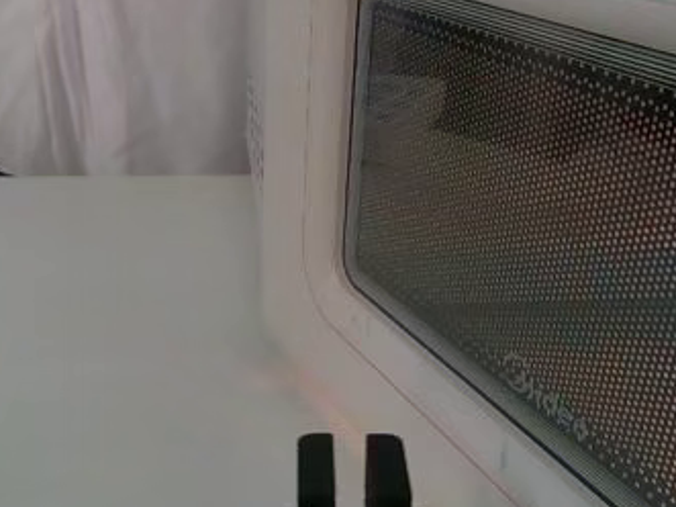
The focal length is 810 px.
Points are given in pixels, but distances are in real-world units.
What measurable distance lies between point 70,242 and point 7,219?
0.06m

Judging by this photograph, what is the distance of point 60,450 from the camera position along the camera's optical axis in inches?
13.69

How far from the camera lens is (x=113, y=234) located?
53.1 centimetres

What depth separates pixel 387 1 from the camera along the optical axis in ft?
0.90

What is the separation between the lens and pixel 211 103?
679 millimetres

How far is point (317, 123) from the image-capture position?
1.071ft

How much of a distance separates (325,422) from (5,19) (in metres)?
0.44

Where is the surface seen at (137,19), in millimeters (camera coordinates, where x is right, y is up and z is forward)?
(-162, 190, 636)

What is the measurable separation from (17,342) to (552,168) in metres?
0.30

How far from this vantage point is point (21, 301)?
0.45 meters

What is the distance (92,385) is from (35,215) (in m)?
0.21

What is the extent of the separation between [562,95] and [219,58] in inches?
19.13

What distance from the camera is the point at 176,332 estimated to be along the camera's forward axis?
0.43m

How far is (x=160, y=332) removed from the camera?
1.418 feet

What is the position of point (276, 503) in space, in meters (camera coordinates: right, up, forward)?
(-0.024, -0.097, 0.327)

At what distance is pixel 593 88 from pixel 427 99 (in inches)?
2.71

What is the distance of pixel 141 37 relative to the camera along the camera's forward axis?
0.64 m

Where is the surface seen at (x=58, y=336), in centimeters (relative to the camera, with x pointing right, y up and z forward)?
(-14.7, -4.3, 42.4)

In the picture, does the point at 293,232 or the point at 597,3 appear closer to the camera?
the point at 597,3
